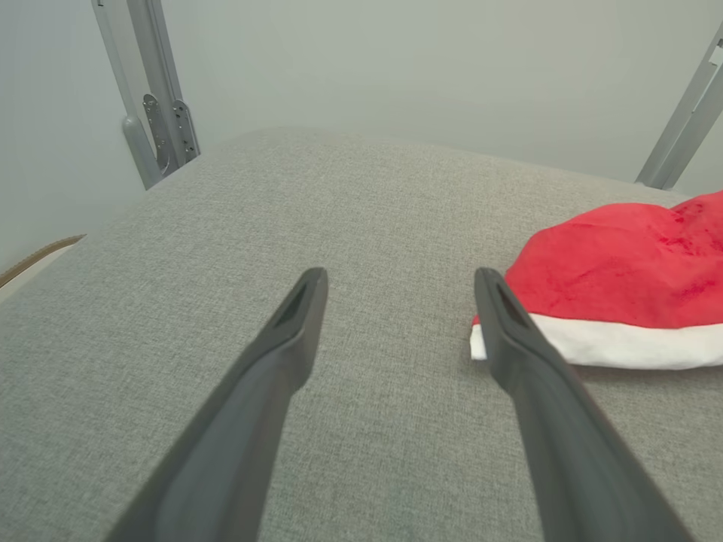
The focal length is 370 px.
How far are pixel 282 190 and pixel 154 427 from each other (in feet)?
0.695

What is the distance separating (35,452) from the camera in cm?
17.6

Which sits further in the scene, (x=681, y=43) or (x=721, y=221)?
(x=681, y=43)

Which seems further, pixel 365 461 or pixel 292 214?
pixel 292 214

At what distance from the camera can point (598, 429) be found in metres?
0.060

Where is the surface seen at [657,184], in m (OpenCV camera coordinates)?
(0.583, -0.170, 0.665)

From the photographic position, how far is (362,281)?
24.7 centimetres

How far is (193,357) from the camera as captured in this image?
0.688 ft

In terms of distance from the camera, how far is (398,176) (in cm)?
35.6

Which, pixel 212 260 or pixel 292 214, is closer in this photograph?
pixel 212 260

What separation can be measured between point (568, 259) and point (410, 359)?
106 millimetres

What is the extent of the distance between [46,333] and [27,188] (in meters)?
0.499

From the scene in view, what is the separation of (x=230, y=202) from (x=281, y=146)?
12.4cm

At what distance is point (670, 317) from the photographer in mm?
184

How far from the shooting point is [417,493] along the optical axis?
6.43 inches

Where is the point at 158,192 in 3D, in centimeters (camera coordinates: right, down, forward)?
(-18.7, -7.3, 34.8)

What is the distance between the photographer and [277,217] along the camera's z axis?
300 mm

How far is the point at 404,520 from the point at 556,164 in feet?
2.366

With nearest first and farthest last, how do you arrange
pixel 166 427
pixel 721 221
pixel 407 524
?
pixel 407 524
pixel 166 427
pixel 721 221

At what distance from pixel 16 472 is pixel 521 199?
38.0 cm

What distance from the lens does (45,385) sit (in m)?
0.199

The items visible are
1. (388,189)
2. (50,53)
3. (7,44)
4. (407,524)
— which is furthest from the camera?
(50,53)

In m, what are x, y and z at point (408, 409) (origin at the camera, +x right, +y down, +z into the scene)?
(0.024, 0.070, 0.187)
